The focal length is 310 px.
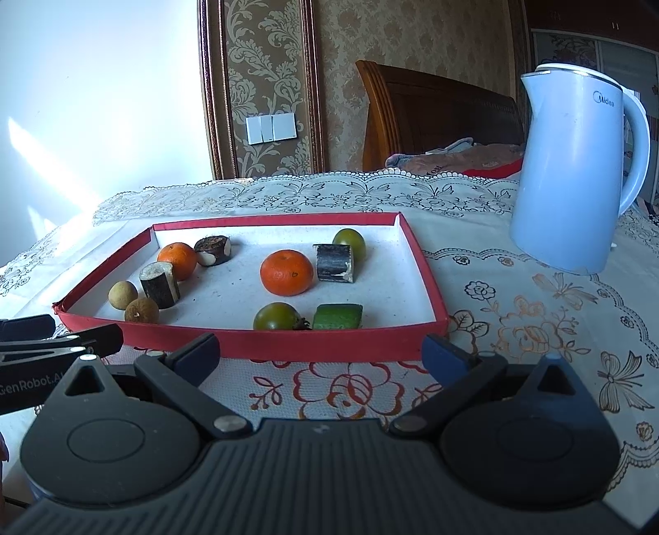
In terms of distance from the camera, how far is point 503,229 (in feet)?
1.198

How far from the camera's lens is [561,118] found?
0.728ft

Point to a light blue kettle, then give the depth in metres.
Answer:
[573, 173], 0.233 metres

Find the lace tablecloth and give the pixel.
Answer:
(536,313)

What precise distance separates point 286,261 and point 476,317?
16.2 cm

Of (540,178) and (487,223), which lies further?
(487,223)

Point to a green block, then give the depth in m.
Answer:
[338,316], 0.189 m

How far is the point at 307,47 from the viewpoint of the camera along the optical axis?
871 millimetres

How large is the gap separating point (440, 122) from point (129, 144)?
1322 millimetres

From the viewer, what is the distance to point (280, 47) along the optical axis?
0.823m

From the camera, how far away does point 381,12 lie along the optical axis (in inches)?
39.98

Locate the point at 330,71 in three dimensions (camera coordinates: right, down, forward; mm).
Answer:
(38, -725, 1009)

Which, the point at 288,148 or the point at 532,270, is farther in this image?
the point at 288,148

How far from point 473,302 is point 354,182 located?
15.10 inches

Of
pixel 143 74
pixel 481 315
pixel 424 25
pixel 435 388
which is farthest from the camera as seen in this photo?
pixel 424 25

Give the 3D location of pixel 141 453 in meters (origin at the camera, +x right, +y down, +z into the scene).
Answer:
(-0.033, 0.035, 0.041)

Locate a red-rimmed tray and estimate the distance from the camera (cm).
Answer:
[264,342], 18.4 cm

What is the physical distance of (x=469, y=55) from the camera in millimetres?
1450

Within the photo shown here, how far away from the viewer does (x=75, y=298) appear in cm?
22.9

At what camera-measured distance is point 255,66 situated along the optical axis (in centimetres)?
80.6

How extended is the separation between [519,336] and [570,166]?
197 millimetres
